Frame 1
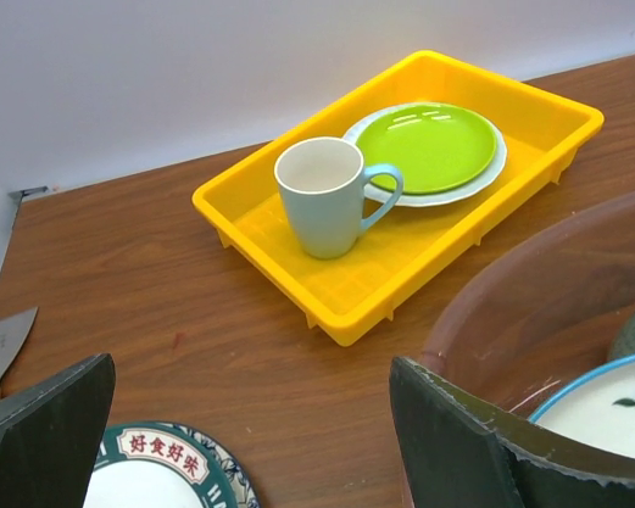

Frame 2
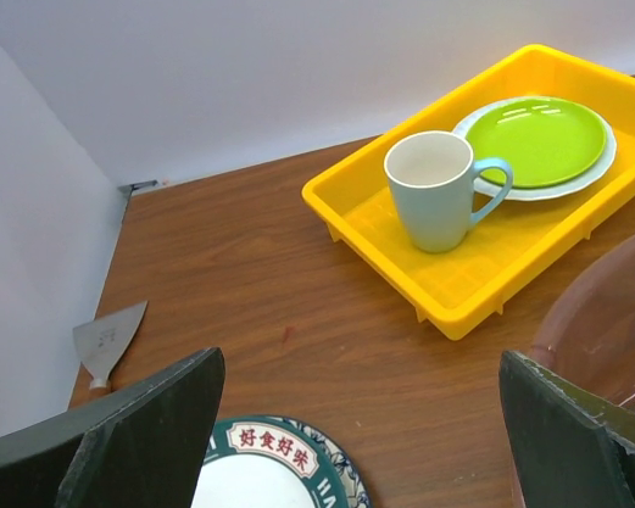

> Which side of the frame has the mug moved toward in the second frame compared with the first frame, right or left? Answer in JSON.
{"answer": "right"}
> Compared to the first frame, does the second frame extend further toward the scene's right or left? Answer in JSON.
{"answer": "left"}
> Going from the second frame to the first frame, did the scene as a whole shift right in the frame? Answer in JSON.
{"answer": "no"}
